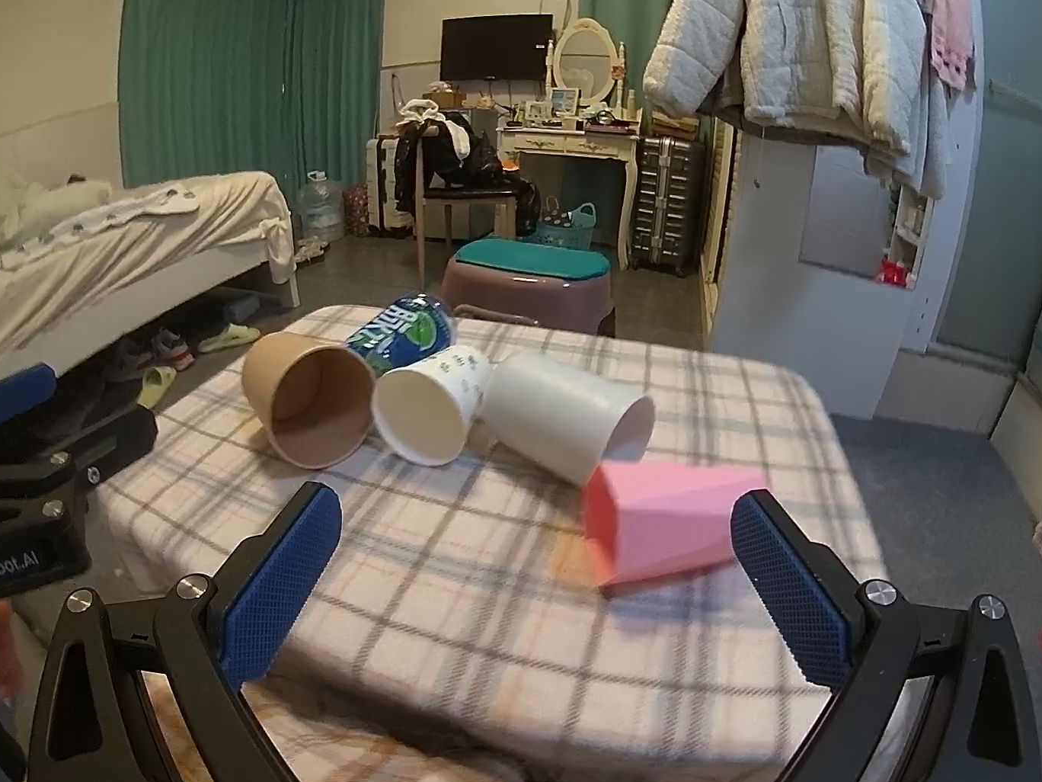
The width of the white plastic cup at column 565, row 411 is 6.8 cm.
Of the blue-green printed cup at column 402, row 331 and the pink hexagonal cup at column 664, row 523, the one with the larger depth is the blue-green printed cup.
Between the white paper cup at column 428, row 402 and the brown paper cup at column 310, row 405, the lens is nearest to the white paper cup.
